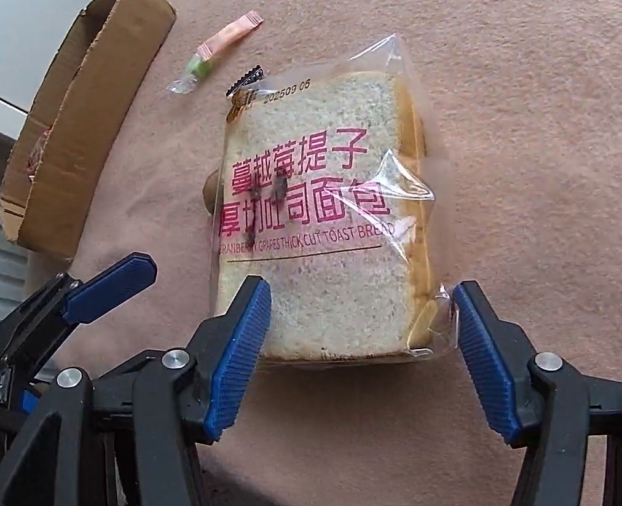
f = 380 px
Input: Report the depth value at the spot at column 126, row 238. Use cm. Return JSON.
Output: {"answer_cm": 24}
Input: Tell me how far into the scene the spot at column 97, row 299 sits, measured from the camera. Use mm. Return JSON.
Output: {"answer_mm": 172}
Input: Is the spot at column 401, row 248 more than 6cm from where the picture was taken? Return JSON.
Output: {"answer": true}
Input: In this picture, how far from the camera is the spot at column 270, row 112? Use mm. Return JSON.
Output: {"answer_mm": 137}
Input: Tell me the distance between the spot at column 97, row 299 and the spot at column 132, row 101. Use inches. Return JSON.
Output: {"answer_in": 8}
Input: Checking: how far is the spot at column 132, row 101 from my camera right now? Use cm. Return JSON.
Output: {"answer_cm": 29}
